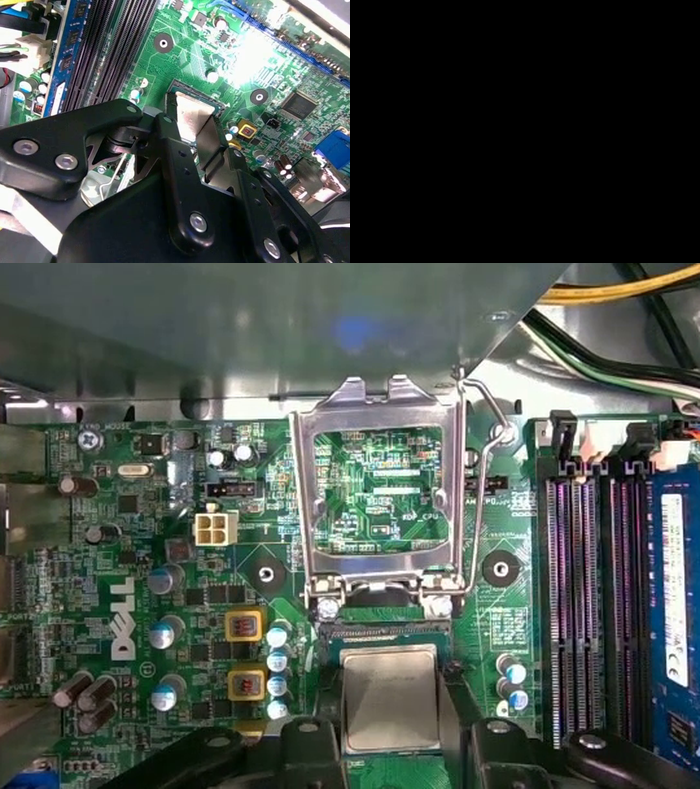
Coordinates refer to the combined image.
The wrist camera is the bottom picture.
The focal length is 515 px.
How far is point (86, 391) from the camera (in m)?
0.16
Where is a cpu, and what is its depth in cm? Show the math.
Location: (390, 697)
Opposite edges: (387, 647), (392, 750)
Size in pixels = sqrt((392 - 387)^2 + (750 - 647)^2) = 103 px
Real size: about 3.1 cm
Distance = focal length * real size / size in pixels = 515 * 3.1 / 103 = 15.5 cm
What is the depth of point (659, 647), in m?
0.15
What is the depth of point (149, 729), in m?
0.16
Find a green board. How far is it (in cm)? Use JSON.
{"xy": [116, 509], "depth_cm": 16.4}
